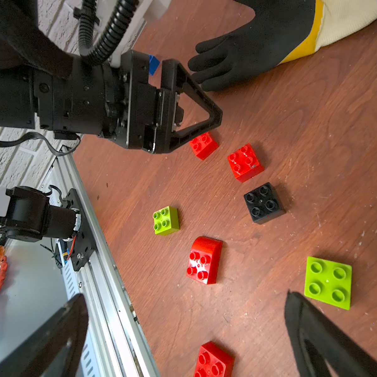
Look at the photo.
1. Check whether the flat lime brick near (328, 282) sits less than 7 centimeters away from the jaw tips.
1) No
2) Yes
1
